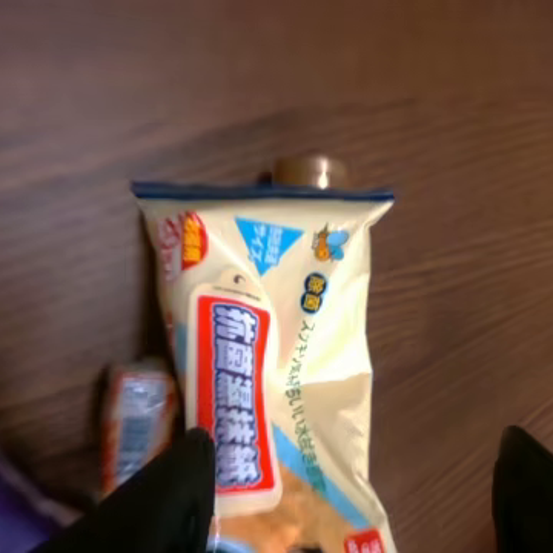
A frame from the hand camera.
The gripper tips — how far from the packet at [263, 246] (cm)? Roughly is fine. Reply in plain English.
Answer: Roughly 15cm.
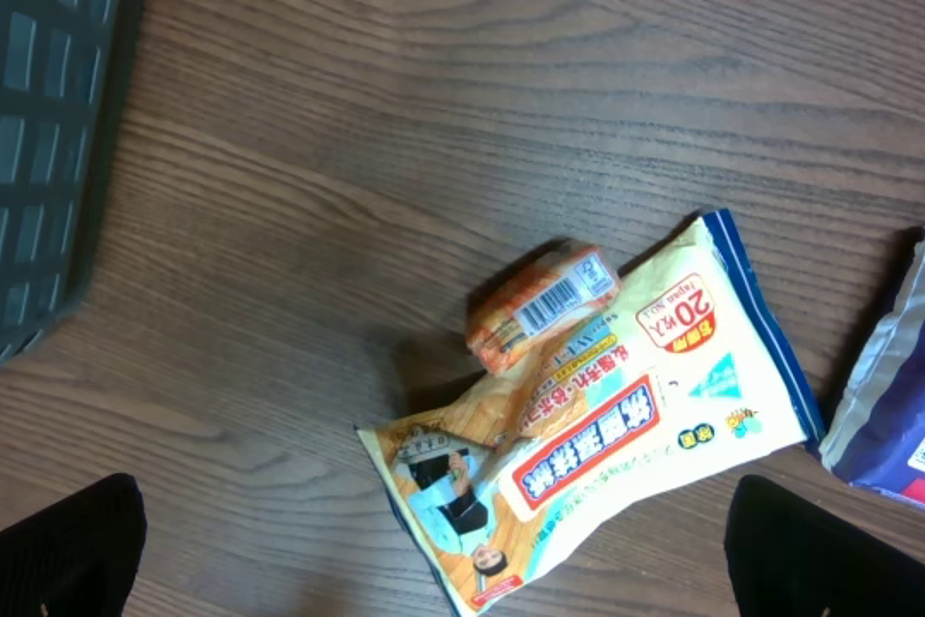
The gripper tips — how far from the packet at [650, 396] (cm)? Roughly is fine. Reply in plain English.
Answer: Roughly 22cm.
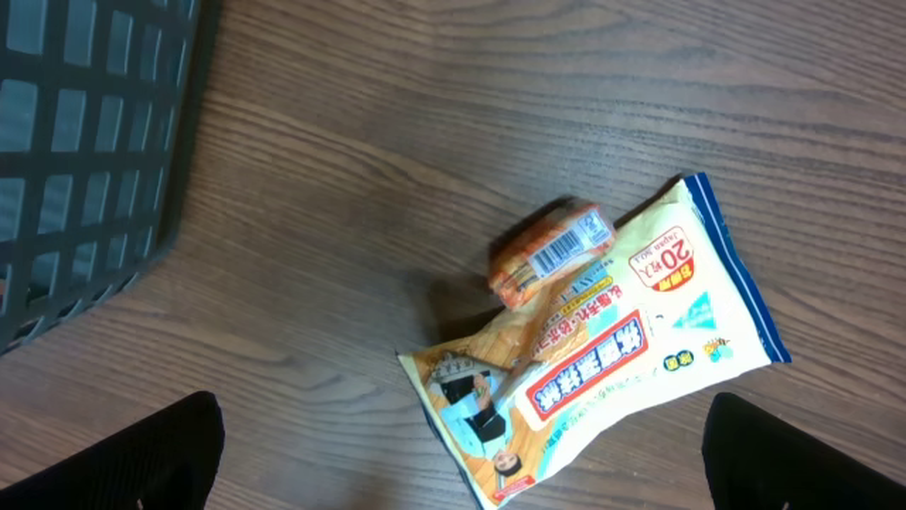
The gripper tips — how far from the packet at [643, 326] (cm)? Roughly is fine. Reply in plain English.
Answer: Roughly 22cm.
